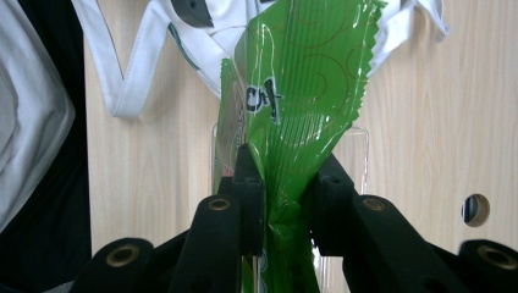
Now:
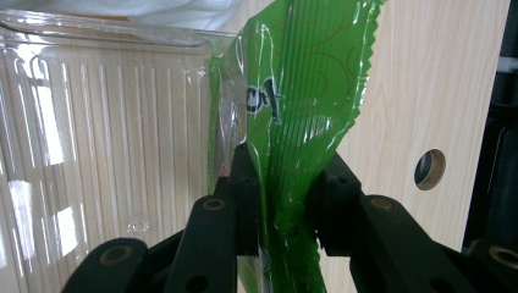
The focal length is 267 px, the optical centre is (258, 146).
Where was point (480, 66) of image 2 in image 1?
[509, 131]
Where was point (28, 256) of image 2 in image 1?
hidden
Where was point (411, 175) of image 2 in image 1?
[458, 213]
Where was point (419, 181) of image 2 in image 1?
[469, 220]
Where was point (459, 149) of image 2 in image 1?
[501, 195]
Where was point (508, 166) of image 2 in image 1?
out of view
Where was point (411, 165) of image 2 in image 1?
[457, 205]
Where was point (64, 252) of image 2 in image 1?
hidden
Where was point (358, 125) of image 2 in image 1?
[411, 172]
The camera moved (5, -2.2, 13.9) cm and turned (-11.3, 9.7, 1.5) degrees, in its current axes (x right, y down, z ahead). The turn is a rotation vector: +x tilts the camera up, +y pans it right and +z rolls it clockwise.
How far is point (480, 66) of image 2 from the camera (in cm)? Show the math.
Match in image 1: (509, 131)
Lens distortion: small
Without the rotation = (509, 131) rotated by (11.3, -9.7, -1.5) degrees = (440, 77)
Shift in x = 440 - 480 = -40 px
Pixels from centre = 440 - 258 = 182 px
Depth = (focal length · move right - pixels from centre · move ahead) / shift = (267 · 5 - 182 · 13.9) / (-40) = (1335 - 2529.8) / (-40) = -1194.8 / (-40) = 29.9 cm
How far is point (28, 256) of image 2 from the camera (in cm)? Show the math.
Match in image 1: hidden, so can't triangulate
Estimated depth ≈ 18.1 cm
